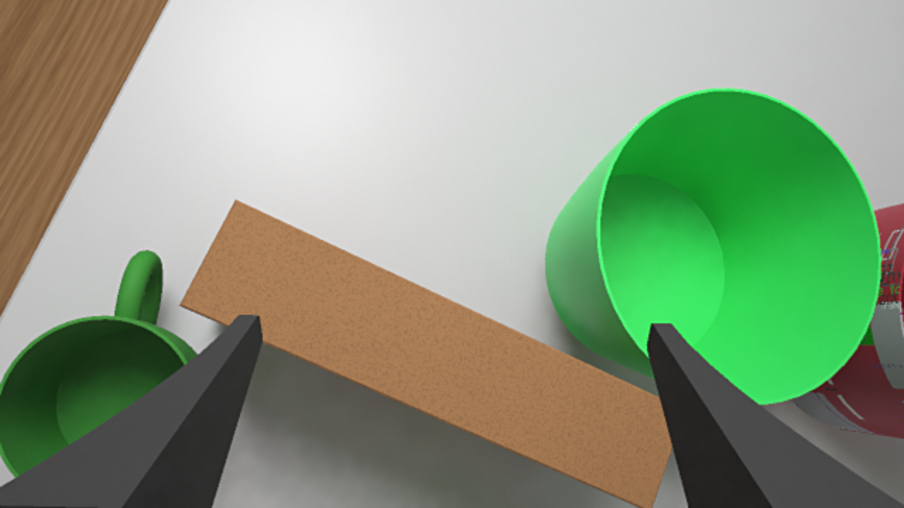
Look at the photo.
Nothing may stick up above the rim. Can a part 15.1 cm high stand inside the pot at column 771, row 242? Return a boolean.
False
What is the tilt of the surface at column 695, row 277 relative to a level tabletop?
Approximately 0°
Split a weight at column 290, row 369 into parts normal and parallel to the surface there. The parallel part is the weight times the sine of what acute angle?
Approximately 0°
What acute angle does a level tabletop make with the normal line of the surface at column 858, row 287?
Approximately 5°
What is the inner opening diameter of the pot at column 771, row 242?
Approximately 13.4 cm
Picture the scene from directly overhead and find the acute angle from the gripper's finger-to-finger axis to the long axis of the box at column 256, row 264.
Approximately 23°
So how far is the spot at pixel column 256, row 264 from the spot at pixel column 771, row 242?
Approximately 26.6 cm
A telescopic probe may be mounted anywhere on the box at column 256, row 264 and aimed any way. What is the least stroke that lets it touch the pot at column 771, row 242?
Approximately 0.9 cm
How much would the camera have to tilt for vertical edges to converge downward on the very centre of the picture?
Approximately 15°
